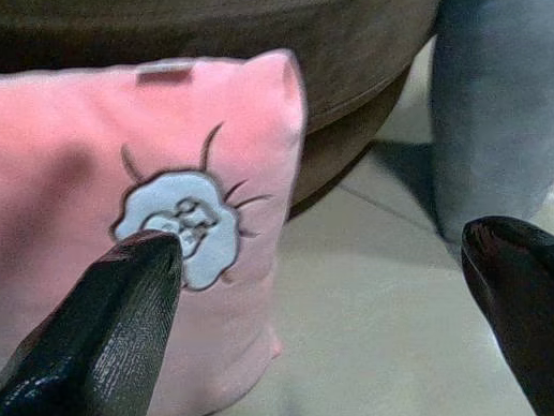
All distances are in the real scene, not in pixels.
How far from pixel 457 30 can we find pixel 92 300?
1.388 feet

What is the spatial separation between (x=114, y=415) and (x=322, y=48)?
0.302m

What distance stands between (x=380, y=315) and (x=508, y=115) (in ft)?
0.870

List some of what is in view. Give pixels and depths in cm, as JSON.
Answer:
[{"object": "grey pillow", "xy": [522, 76], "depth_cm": 39.8}]

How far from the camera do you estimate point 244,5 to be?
0.271 meters

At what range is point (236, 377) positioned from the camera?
0.404 metres

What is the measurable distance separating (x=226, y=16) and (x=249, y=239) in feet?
0.460

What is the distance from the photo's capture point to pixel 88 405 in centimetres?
6.3

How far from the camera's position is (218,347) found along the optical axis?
0.339m

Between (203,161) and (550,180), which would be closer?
(203,161)

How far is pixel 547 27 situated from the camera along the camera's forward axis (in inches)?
14.42

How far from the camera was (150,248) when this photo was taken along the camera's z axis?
9.0 cm

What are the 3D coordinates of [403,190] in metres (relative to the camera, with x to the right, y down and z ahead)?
(0.186, -0.027, 0.638)

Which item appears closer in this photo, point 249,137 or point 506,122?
point 249,137

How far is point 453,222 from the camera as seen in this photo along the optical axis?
0.549 m

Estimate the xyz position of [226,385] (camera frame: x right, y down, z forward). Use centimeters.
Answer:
(-4.6, 16.0, 40.3)

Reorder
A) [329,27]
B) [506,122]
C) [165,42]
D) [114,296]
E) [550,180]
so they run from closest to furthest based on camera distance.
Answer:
[114,296], [165,42], [329,27], [506,122], [550,180]

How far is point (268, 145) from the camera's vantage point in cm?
24.4
